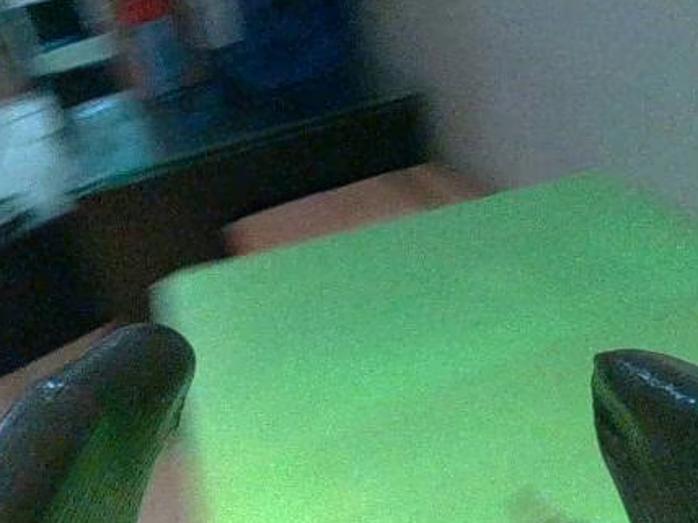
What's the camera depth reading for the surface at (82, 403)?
Depth: 7.3 cm.
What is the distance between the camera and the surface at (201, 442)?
I'd say 41.1 cm.
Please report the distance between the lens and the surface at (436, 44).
Somewhere near 91.4 cm.
